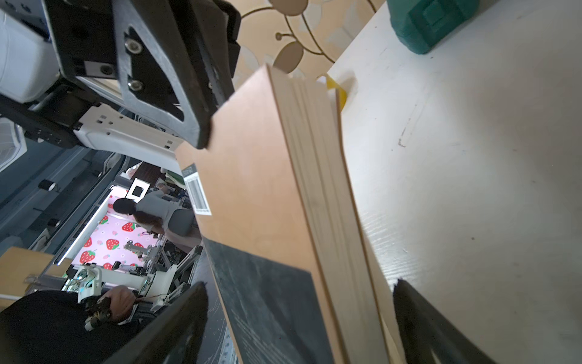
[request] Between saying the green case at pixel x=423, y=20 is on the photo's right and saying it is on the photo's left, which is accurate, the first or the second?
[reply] the first
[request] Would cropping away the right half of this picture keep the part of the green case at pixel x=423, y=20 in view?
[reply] no
